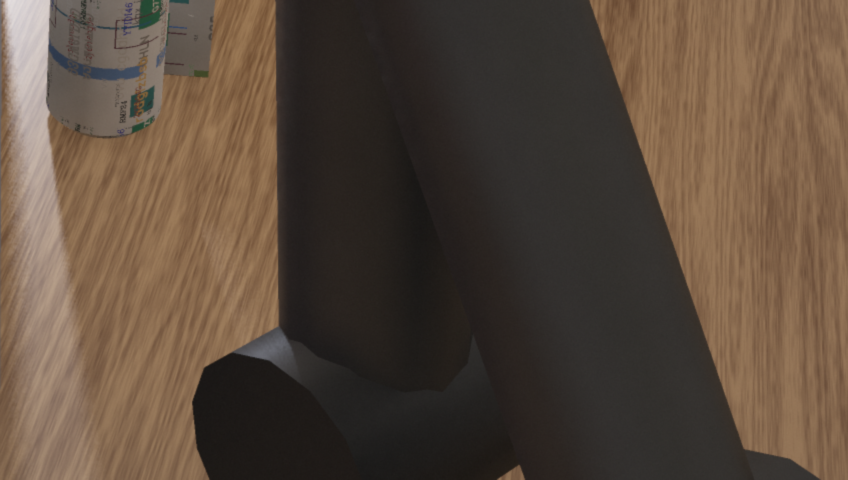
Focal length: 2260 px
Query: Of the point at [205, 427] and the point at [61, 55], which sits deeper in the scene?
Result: The point at [61, 55].
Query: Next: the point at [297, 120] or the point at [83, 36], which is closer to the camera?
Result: The point at [297, 120].
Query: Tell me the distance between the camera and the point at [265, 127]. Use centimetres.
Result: 130.8 centimetres.
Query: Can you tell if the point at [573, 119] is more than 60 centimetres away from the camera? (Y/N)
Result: Y.
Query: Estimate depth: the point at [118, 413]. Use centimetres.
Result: 110.4 centimetres.
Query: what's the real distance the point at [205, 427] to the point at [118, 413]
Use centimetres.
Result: 14.9 centimetres.
